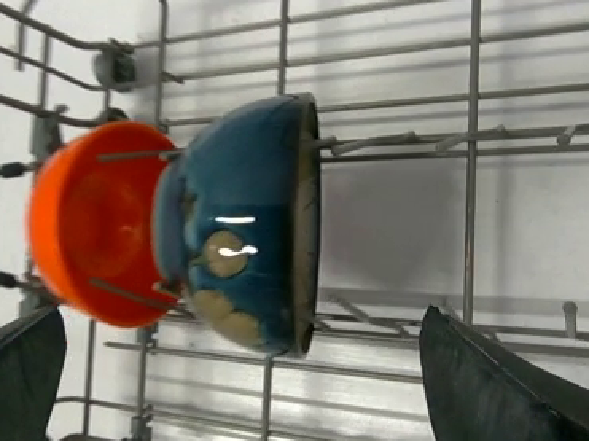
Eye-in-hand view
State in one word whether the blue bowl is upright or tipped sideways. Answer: Sideways
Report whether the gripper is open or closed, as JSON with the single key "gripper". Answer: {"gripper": "open"}
Distance of pixel <105, 319> from the lens? Answer: 31.8 centimetres
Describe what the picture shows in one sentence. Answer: A glossy blue bowl with tan spots and a bright orange bowl sit on their sides in a metal wire rack, with two dark gripper fingers at the bottom edge of the view.
